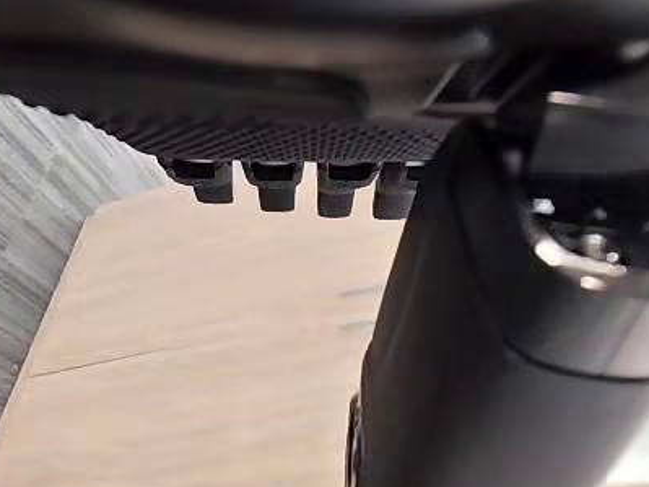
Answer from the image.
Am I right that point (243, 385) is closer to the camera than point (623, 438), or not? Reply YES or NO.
NO.
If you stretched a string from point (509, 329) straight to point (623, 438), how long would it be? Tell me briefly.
Looks like 2.1 centimetres.
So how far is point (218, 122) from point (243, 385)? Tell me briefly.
I'd say 62.6 centimetres.
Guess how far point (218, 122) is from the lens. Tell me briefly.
I'd say 6.2 centimetres.
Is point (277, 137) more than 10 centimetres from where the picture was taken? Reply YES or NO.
NO.
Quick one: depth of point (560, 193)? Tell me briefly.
I'd say 5.3 centimetres.
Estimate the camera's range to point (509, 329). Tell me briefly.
Its depth is about 5.2 centimetres.
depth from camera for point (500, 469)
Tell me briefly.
Its depth is about 6.5 centimetres.
